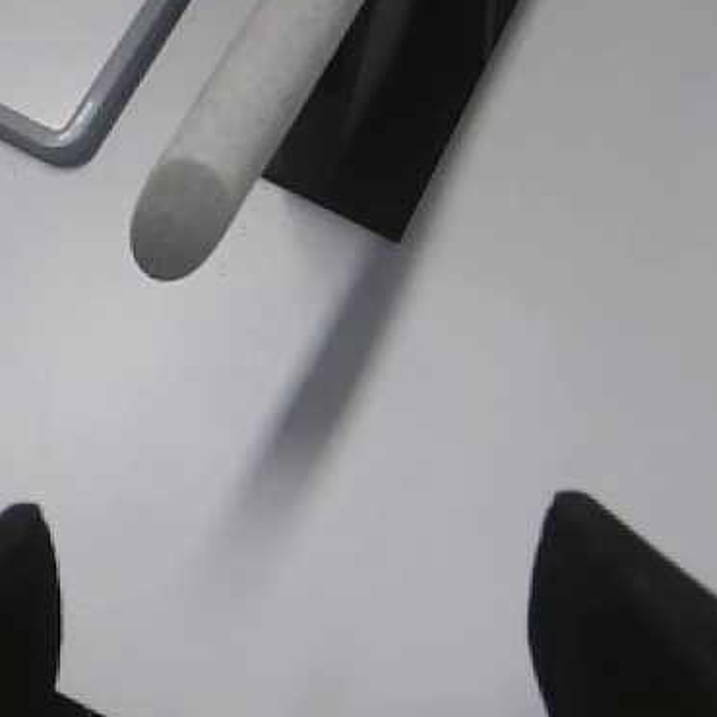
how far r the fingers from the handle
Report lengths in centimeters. 10.6 centimetres
